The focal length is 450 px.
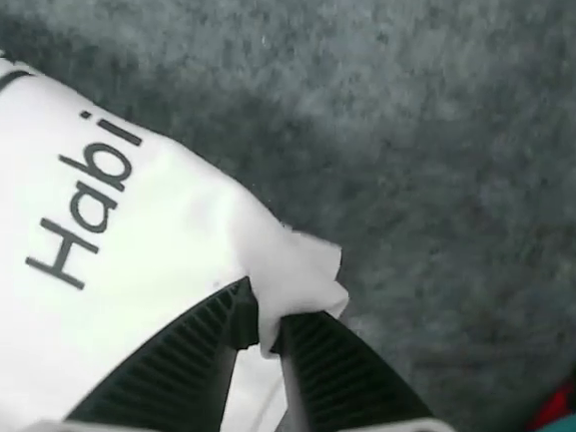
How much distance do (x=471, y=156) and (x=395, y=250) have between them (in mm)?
41

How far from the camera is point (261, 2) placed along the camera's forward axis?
0.453 feet

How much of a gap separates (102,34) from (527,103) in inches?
5.38

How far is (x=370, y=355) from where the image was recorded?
0.099 meters

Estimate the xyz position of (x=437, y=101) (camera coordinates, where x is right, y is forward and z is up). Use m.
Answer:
(0.048, 0.148, 0.037)

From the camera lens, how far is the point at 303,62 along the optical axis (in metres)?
0.143

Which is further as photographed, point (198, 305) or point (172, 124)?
point (172, 124)

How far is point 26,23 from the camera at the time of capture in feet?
0.449

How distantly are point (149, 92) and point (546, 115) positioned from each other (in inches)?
5.08

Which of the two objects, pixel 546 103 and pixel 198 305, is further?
pixel 546 103

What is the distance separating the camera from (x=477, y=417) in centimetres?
18.0

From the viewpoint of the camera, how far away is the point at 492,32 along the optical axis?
0.470 ft

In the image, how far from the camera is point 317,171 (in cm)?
15.2

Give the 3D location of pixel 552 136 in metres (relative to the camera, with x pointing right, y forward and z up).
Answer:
(0.088, 0.152, 0.027)

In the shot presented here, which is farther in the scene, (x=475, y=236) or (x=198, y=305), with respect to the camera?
(x=475, y=236)

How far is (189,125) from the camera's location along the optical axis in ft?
0.481

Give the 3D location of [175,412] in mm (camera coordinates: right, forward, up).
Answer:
(-21, 83, -36)

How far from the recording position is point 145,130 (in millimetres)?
141

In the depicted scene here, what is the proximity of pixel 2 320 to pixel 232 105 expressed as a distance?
0.342 ft

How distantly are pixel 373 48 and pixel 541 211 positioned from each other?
0.266 ft
